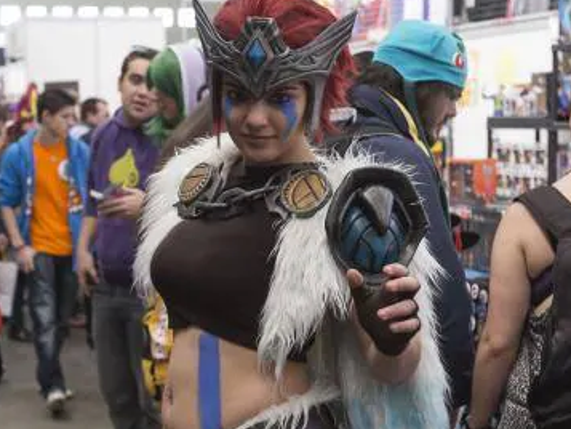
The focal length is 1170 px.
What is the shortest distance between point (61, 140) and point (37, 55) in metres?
4.85

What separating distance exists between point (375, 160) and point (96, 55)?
352 inches

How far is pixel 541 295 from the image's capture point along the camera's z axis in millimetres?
2273

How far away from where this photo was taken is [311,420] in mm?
1826

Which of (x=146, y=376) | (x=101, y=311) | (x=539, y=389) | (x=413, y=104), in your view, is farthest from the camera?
(x=101, y=311)

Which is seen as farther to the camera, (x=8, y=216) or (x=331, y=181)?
(x=8, y=216)

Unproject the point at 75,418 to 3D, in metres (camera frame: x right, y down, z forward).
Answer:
(-1.07, 1.04, 5.91)

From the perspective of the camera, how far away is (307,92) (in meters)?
1.90

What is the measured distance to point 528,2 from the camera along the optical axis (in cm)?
617

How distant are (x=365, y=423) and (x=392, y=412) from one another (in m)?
0.05

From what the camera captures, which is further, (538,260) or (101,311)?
(101,311)

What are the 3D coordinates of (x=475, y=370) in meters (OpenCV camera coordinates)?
(0.38, 0.31, 2.37)

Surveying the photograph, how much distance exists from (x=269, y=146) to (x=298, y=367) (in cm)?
36

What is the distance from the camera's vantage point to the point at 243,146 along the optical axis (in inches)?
74.6

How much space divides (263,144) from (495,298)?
26.3 inches

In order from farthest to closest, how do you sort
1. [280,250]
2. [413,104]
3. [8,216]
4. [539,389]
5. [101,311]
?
[8,216] > [101,311] > [413,104] > [539,389] > [280,250]

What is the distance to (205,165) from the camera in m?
1.97

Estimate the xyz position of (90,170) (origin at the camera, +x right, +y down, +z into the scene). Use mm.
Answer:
(-757, -171, 4490)

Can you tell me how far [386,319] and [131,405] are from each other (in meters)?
2.86

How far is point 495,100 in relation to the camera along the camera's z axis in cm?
592

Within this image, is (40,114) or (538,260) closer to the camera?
(538,260)

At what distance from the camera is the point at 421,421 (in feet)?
6.15

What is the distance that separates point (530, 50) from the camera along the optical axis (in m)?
5.90
